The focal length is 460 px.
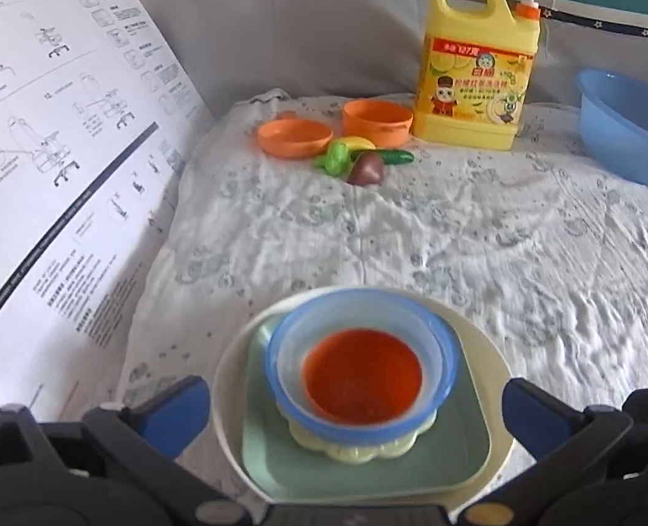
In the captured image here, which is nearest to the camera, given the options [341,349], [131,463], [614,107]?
[131,463]

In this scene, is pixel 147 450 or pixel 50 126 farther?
pixel 50 126

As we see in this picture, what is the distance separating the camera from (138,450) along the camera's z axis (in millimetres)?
77

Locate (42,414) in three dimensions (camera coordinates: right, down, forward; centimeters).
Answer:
(-20.7, 10.9, 27.6)

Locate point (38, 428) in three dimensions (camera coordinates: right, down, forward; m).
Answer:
(-0.059, 0.033, 0.076)

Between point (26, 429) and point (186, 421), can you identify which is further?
point (186, 421)

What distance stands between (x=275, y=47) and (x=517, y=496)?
0.741 meters

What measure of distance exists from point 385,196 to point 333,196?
5.5 cm

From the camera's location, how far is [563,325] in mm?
339

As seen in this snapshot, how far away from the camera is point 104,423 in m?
0.086

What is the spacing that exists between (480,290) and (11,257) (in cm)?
38.6

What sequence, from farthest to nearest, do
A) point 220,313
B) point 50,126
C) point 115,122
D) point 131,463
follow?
point 115,122 > point 50,126 > point 220,313 > point 131,463

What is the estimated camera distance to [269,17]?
2.151 feet

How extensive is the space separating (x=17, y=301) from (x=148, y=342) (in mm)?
112

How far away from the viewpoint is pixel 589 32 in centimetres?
61.1

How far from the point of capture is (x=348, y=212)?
1.488 ft

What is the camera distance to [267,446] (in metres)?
0.250

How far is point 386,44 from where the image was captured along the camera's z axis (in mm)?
662

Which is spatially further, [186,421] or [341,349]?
[341,349]

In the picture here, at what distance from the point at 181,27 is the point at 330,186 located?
0.439 metres

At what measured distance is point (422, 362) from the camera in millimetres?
247

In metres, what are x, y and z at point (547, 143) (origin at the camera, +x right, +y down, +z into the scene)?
(0.346, -0.189, 0.642)

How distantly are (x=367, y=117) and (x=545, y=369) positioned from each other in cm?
43.0
